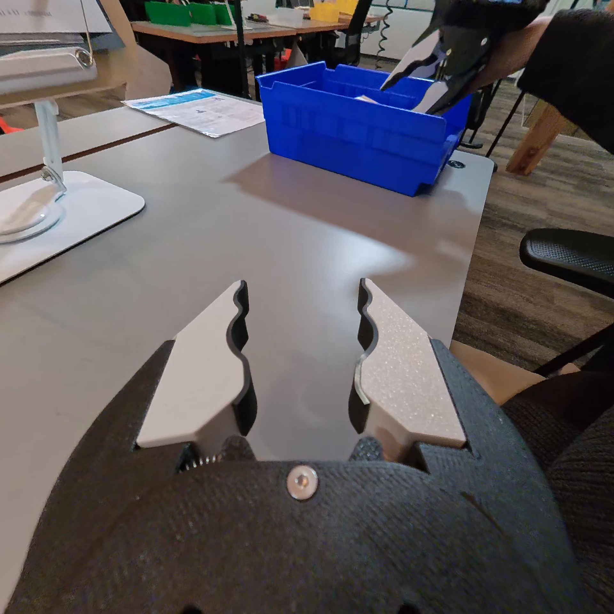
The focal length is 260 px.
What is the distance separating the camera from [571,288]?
135.8 centimetres

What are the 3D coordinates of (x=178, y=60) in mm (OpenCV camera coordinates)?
(-970, -1863, 1950)

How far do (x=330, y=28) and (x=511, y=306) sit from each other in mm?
3339

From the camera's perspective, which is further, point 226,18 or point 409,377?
point 226,18

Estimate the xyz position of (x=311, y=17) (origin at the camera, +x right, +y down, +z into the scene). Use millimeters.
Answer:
(49, -3288, 2925)

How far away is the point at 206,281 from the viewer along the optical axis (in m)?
0.26

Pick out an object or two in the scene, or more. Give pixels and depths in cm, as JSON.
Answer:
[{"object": "black chair armrest", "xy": [571, 255], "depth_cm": 27.0}, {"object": "printed sheet", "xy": [199, 109], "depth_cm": 58.2}, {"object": "grey table", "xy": [232, 249], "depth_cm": 28.9}]

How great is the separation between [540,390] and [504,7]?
396 millimetres

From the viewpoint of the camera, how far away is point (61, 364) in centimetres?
19.3

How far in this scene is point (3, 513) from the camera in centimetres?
13.8

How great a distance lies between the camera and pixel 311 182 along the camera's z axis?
15.76 inches

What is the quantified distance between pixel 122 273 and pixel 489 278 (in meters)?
1.61

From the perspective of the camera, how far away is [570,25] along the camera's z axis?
273mm

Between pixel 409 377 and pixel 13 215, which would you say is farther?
pixel 13 215

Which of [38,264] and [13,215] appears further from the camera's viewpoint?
[13,215]

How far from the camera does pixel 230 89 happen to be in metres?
2.49

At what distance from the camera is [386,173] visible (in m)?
0.38

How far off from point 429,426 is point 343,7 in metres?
4.54
